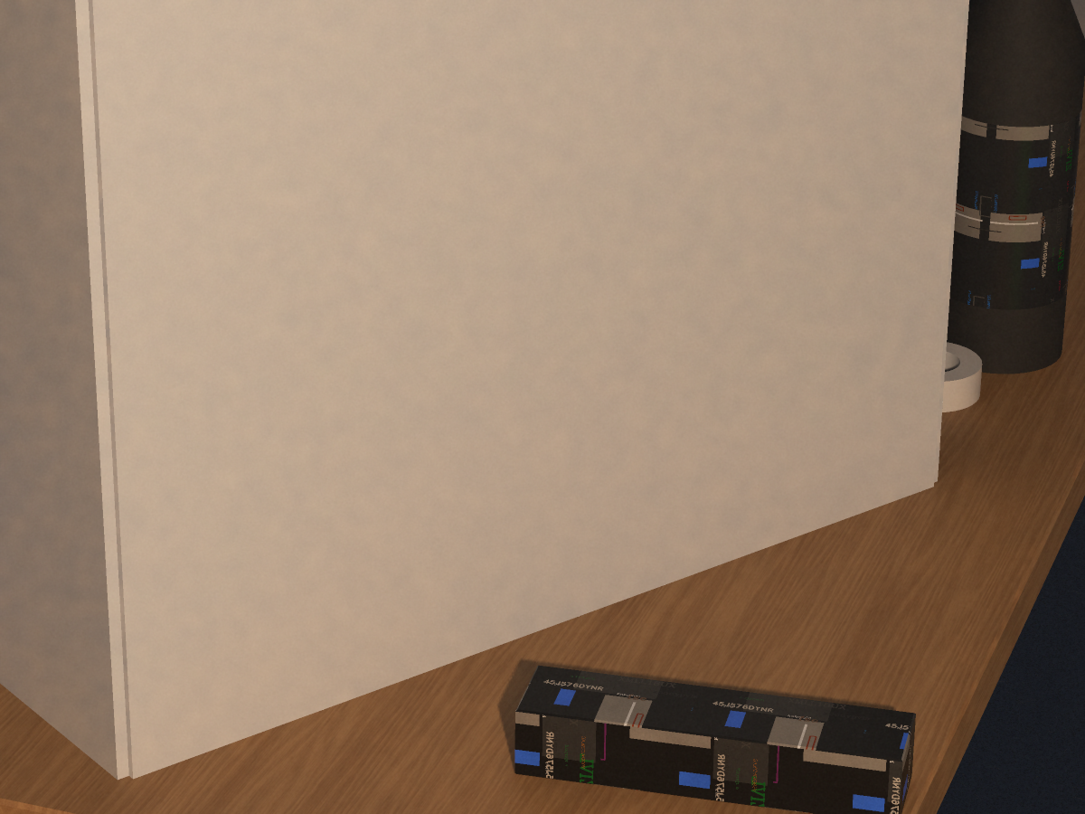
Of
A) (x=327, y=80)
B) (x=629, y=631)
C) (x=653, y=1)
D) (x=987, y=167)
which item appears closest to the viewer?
(x=327, y=80)

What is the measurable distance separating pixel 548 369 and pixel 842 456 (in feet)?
0.712

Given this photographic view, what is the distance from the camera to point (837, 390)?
5.530 ft

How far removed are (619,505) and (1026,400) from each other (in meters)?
0.340

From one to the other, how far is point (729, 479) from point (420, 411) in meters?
0.210

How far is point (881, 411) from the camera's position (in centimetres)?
171.2

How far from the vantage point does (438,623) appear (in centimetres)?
157.0

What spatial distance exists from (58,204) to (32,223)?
0.029 metres

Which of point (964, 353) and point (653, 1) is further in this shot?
point (964, 353)

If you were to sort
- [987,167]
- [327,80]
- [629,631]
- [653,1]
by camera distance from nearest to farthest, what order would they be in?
[327,80], [653,1], [629,631], [987,167]

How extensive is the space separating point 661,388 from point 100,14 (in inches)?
15.34

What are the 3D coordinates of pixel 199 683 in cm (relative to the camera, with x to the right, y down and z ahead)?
(-15.5, 12.5, 149.1)

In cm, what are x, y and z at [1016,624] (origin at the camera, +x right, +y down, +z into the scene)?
(23.8, 10.9, 165.7)

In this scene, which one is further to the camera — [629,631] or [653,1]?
[629,631]

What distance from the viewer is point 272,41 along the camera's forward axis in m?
1.392

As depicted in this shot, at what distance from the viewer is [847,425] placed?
169.9 cm

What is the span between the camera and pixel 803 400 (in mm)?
1672

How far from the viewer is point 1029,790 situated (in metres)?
3.068

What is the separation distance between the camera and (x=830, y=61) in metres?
1.600

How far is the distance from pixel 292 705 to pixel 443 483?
12.4 centimetres

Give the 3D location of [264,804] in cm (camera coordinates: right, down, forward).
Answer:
(-12.3, 17.6, 146.8)

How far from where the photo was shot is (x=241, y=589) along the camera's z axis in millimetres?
1487
